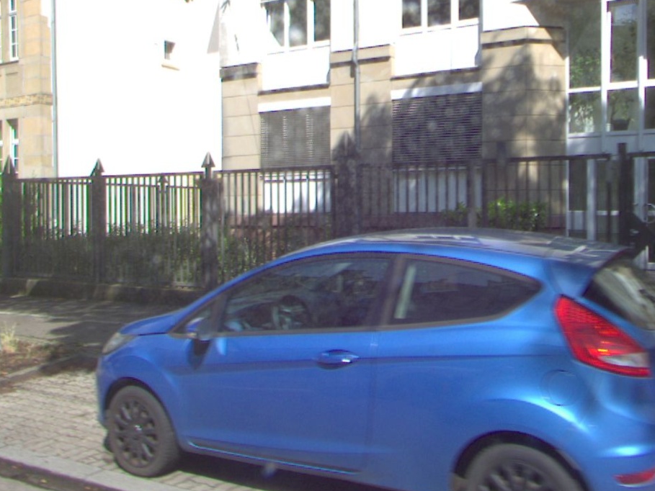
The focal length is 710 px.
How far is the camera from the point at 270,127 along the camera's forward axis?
17.6 m

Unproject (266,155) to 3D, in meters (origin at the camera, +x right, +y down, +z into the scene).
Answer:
(-1.48, -2.16, 17.66)

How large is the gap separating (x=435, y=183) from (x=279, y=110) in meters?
4.53

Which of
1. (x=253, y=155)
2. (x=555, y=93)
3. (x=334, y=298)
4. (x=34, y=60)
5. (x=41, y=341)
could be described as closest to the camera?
(x=334, y=298)

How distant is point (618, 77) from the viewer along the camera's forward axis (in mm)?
14500

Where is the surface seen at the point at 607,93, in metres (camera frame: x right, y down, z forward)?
(5.61, -2.91, 13.64)

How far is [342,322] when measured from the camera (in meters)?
5.09

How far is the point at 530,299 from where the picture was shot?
338cm

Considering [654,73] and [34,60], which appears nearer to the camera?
[654,73]

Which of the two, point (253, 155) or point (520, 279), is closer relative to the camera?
point (520, 279)

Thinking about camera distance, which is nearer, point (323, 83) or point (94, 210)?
point (94, 210)

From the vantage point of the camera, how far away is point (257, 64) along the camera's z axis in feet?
57.7

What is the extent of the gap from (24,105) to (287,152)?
1049 cm

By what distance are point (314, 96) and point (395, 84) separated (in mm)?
2172

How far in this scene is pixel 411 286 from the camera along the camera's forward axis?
3.67 m

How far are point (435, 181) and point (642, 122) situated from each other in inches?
171

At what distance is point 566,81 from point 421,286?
11525 mm

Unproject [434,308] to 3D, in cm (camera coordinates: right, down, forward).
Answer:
(57, 32, 370)

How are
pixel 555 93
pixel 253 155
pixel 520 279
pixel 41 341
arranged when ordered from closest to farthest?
pixel 520 279, pixel 41 341, pixel 555 93, pixel 253 155

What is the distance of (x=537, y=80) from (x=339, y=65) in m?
4.69

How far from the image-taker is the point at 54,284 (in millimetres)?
12684

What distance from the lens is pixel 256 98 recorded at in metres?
17.7

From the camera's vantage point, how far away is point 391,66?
15.5 meters
